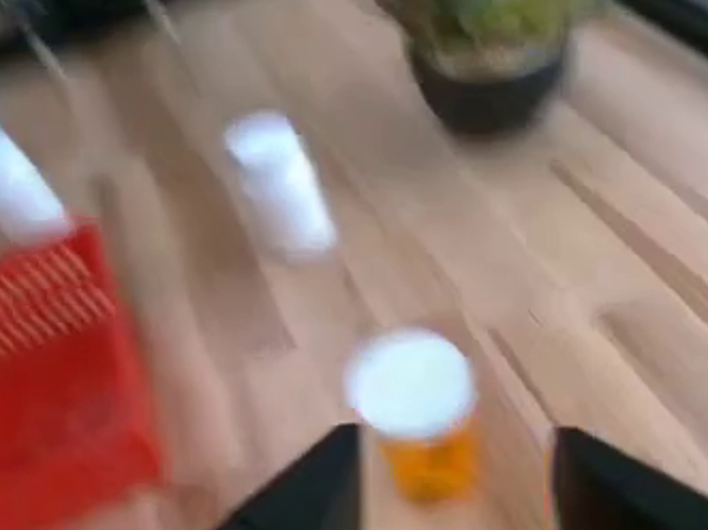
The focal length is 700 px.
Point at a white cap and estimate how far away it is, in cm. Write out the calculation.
Location: (411, 383)
Endpoints: (370, 425), (452, 344)
Span in the image = sqrt((452 - 370)^2 + (425 - 344)^2) = 115 px
Actual span ≈ 4.4 cm
Depth = focal length * actual span / span in the image = 700 * 4.4 / 115 = 26.8 cm
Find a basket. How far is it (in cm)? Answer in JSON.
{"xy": [16, 441], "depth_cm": 34.9}
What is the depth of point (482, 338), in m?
0.34
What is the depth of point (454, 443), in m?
0.26
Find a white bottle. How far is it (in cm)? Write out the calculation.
Location: (276, 174)
Endpoints: (246, 198), (315, 174)
Span in the image = sqrt((315 - 246)^2 + (198 - 174)^2) = 73 px
Actual span ≈ 3.9 cm
Depth = focal length * actual span / span in the image = 700 * 3.9 / 73 = 37.4 cm
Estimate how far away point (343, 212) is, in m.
0.42
